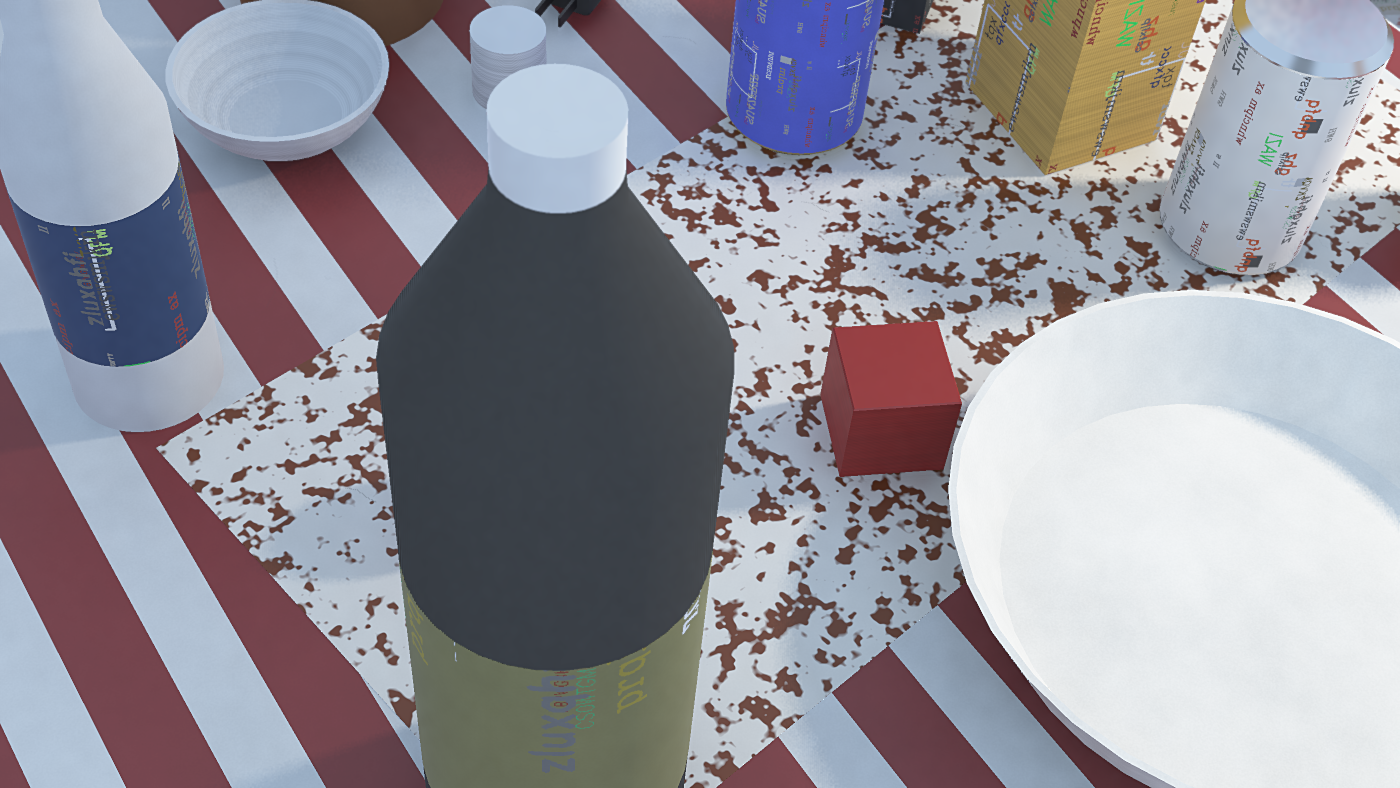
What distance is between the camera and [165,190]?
62.6 centimetres

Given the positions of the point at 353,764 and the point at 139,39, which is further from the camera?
the point at 139,39

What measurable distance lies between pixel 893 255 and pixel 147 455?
331 millimetres

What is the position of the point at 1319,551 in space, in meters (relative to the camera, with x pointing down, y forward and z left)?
(0.062, 0.696, -0.244)

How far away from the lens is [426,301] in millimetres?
409

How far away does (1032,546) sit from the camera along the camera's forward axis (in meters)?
0.69

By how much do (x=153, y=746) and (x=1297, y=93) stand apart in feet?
1.66

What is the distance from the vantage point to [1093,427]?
729 mm

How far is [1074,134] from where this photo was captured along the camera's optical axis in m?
0.82

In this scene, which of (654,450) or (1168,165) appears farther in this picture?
(1168,165)

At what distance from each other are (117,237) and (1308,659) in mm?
462

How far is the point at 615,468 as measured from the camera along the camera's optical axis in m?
0.41

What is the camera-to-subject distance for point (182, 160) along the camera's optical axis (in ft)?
2.63

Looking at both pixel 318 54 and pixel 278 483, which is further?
pixel 318 54

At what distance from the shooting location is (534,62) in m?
0.82

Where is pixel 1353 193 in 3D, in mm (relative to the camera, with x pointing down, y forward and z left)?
(-95, 837, -310)

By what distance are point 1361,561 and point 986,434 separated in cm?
15.7

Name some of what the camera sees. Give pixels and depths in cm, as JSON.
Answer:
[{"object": "can", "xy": [1272, 129], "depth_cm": 72.9}, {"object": "bowl", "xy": [278, 77], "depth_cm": 83.4}]
